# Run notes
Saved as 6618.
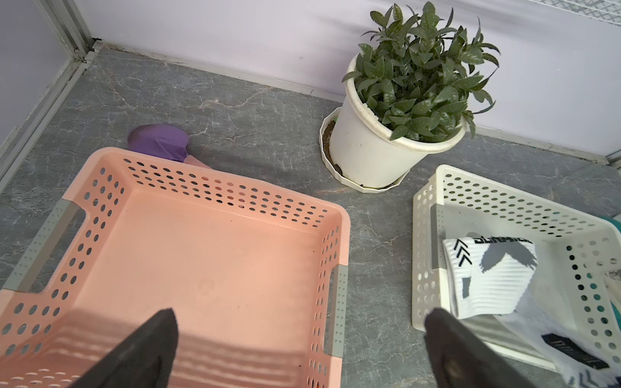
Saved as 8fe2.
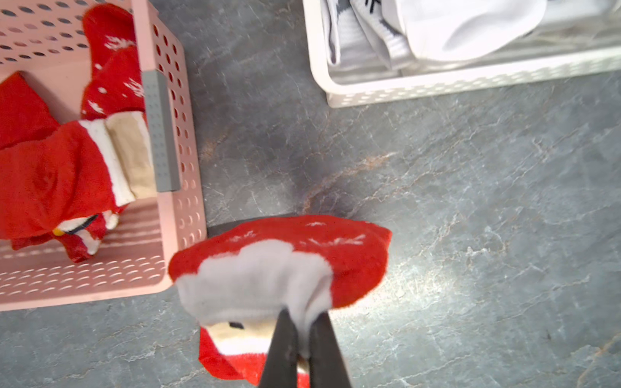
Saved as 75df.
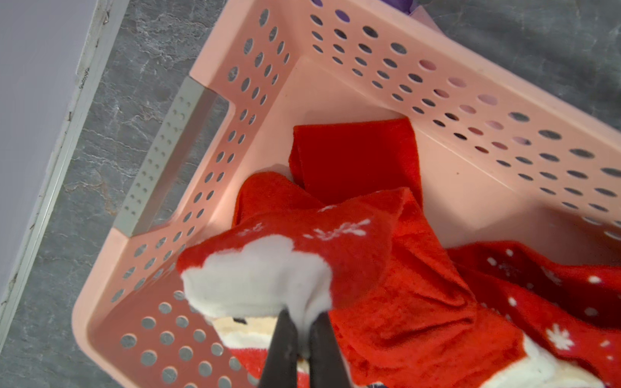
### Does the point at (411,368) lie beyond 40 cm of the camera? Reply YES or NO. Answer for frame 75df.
NO

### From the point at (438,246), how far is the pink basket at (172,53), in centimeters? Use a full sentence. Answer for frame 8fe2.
Going straight from the point at (438,246) to the pink basket at (172,53) covers 30.1 cm.

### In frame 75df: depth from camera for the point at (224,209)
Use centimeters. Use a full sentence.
As far as I can tell, the point at (224,209) is 20.3 cm from the camera.

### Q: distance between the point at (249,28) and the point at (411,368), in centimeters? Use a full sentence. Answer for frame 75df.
The 3D distance between the point at (249,28) and the point at (411,368) comes to 19.8 cm.

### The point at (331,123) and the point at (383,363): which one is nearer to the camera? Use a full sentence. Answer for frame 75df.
Depth-wise, of the point at (331,123) and the point at (383,363), the nearer is the point at (383,363).

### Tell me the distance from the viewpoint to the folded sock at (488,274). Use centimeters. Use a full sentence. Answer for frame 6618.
The range from the camera to the folded sock at (488,274) is 34.4 cm.

